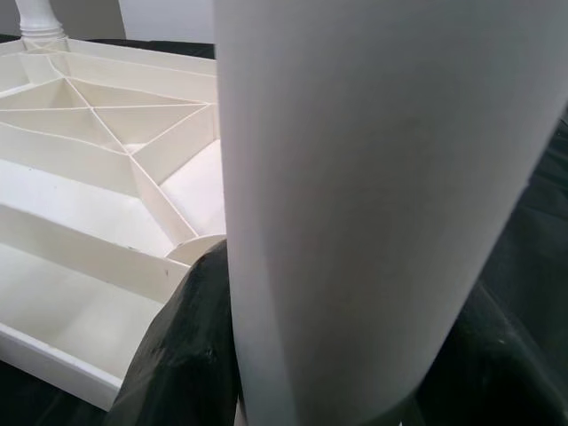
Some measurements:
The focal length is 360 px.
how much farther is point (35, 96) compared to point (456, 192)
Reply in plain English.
Subtracting the depth of point (456, 192) from that of point (35, 96) gives 24.9 cm.
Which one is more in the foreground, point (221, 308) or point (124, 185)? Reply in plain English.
Between point (221, 308) and point (124, 185), the lens is nearest to point (221, 308).
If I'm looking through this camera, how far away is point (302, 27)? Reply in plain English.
The picture puts point (302, 27) at a depth of 4.2 cm.
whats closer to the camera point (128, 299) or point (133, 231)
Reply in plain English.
Of point (128, 299) and point (133, 231), nearest the camera position is point (128, 299).
